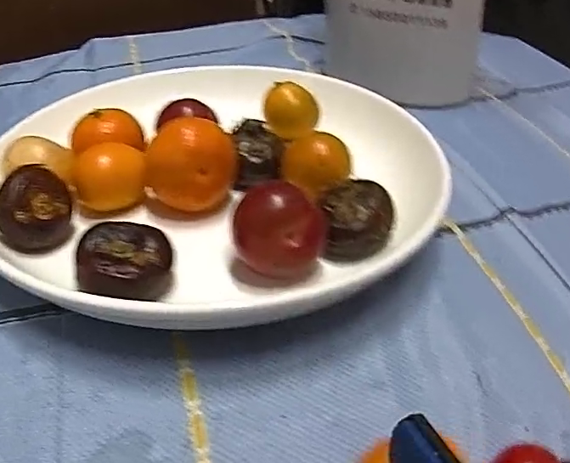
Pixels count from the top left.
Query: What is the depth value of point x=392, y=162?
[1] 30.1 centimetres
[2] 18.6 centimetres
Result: 1
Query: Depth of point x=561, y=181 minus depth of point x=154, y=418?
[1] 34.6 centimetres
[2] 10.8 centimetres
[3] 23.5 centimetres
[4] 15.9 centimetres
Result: 4
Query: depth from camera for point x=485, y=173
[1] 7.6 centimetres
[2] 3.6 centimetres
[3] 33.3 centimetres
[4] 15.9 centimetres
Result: 3
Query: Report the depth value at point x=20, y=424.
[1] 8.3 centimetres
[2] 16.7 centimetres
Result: 2
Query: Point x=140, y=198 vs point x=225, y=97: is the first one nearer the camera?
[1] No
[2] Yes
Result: 2
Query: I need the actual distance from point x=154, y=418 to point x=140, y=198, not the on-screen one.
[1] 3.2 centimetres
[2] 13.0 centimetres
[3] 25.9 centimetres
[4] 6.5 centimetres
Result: 2
